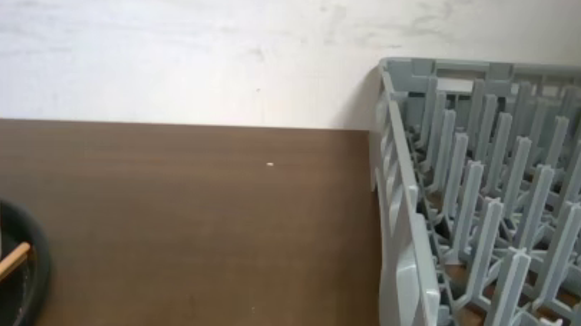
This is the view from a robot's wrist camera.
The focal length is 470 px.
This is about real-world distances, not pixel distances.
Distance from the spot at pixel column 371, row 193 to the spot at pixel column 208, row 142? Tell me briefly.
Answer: They're about 22.5 centimeters apart.
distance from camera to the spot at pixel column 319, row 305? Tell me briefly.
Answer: Approximately 33.5 centimeters.
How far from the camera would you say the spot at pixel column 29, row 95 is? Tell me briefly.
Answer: Around 64.3 centimeters.
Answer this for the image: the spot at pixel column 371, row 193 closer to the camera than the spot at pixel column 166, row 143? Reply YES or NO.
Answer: YES
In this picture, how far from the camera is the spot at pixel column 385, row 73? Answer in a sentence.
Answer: The camera is 49.5 centimeters from the spot at pixel column 385, row 73.
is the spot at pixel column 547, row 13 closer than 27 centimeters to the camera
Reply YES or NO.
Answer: NO
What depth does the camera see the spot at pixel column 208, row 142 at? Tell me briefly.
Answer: That's 59.0 centimeters.
